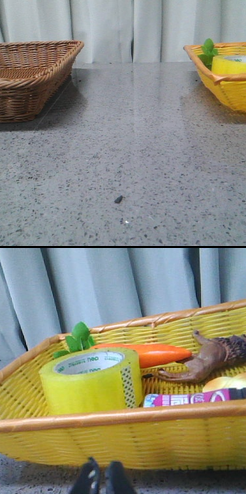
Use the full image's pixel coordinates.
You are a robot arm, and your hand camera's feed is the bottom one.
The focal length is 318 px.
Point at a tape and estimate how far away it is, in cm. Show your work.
Pixel: (90, 380)
Opposite edges: (42, 386), (141, 375)
Apparent size = sqrt((141 - 42)**2 + (386 - 375)**2) = 100 px
Real size ~ 10.5 cm
Distance from the camera = focal length * real size / apparent size = 318 * 10.5 / 100 = 33.4 cm
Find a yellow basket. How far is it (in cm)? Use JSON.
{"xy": [102, 444], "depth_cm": 22.3}
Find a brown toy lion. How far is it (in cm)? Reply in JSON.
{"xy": [216, 358], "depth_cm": 36.9}
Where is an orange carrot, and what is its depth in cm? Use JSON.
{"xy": [144, 353], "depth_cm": 38.0}
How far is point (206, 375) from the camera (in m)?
0.360
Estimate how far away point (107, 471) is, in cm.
10.2
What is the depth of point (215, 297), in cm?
58.5
